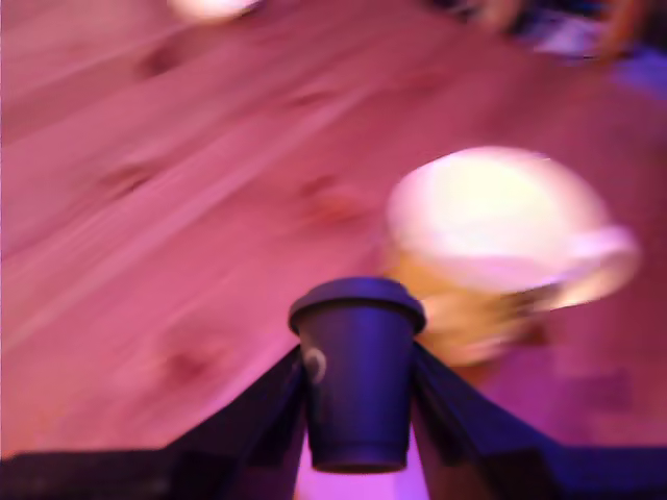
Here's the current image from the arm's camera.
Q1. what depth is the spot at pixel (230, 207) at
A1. 0.30 m from the camera.

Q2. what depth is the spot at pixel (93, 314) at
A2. 0.24 m from the camera.

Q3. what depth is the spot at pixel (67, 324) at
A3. 0.24 m from the camera.

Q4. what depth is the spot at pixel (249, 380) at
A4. 0.23 m from the camera.

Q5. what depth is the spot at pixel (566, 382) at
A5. 0.25 m from the camera.

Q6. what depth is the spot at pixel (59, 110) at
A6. 0.35 m from the camera.

